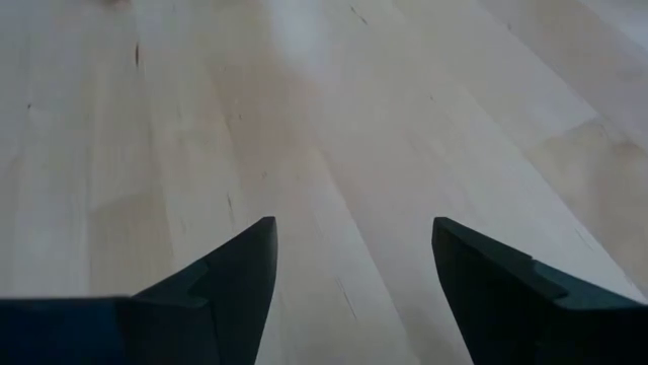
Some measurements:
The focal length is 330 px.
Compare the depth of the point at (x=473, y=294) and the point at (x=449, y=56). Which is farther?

The point at (x=449, y=56) lies farther out.

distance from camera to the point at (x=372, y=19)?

Somewhere near 229mm.

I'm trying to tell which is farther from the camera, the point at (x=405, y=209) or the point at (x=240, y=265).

The point at (x=405, y=209).

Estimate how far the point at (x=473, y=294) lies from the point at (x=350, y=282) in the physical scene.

That's roughly 75mm.

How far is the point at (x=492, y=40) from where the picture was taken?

It's about 204mm away.

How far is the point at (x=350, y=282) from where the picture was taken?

The camera is 151mm from the point at (x=350, y=282).

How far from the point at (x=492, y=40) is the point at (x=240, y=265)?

About 210mm, straight-line.

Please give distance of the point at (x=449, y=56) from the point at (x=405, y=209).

That's roughly 107mm.

